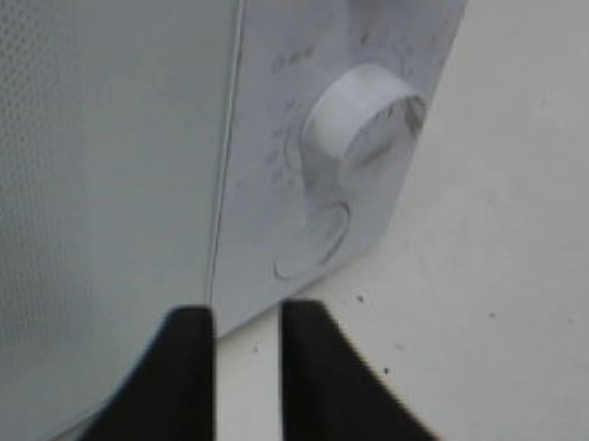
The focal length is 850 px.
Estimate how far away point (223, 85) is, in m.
0.223
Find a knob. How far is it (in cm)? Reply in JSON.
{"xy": [363, 125], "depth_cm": 25.5}
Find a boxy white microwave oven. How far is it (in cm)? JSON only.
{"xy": [52, 80], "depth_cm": 18.4}
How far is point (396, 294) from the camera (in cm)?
34.6
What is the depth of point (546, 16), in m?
0.507
